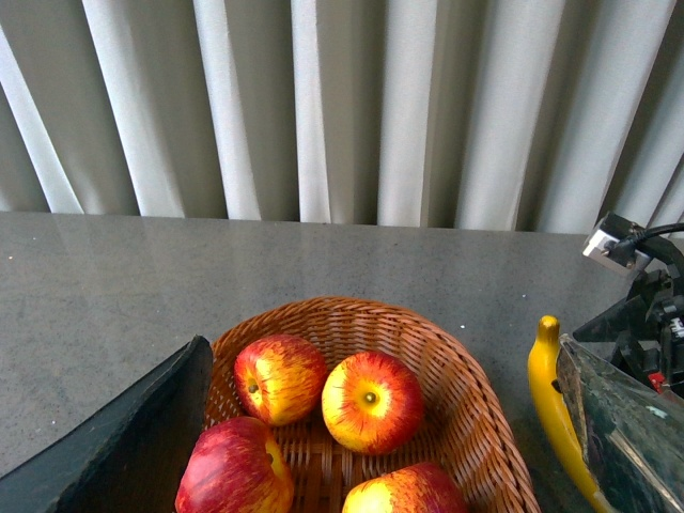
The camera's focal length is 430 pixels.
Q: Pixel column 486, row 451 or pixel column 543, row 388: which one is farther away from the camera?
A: Pixel column 543, row 388
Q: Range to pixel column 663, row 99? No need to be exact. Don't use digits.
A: Fifty-seven centimetres
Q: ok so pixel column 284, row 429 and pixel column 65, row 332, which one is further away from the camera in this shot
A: Pixel column 65, row 332
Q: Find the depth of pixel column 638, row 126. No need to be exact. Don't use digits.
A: Sixty-one centimetres
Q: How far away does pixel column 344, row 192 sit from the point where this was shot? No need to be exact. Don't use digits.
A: Sixty-seven centimetres
